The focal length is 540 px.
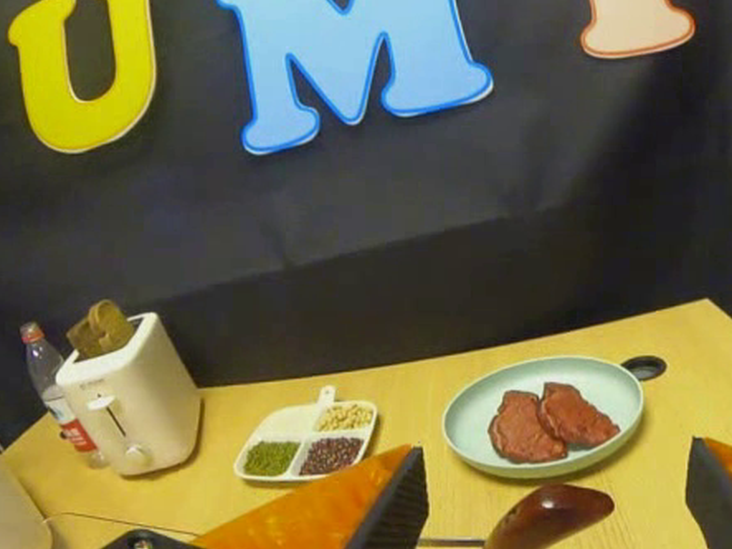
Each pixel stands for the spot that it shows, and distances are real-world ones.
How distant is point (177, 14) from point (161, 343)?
0.51m

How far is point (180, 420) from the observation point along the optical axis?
61.2cm

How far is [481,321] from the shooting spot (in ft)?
2.28

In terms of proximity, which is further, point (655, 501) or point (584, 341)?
point (584, 341)

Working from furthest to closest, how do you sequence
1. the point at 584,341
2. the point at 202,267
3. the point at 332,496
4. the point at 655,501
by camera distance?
the point at 202,267
the point at 584,341
the point at 655,501
the point at 332,496

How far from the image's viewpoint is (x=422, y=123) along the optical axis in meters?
0.65

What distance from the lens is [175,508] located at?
0.50 metres

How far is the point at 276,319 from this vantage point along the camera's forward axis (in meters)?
0.75

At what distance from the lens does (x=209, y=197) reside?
2.377ft

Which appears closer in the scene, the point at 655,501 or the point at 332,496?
the point at 332,496

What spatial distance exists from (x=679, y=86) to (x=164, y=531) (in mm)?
849

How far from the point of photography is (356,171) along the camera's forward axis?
67.7cm

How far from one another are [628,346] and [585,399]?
129mm

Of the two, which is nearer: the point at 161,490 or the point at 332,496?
the point at 332,496

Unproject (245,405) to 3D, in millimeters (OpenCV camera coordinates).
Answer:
(-178, 203, 714)

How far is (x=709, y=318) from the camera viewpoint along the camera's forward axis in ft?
1.75

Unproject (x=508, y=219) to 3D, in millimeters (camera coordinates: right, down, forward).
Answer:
(178, -79, 651)

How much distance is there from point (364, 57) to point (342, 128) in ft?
0.35

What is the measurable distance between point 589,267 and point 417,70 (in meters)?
0.37

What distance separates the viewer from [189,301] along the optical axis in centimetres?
77.0

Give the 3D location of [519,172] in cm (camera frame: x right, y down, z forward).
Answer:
(18.9, -14.4, 63.5)

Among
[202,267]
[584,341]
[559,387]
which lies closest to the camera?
[559,387]

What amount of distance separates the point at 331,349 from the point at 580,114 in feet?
1.60
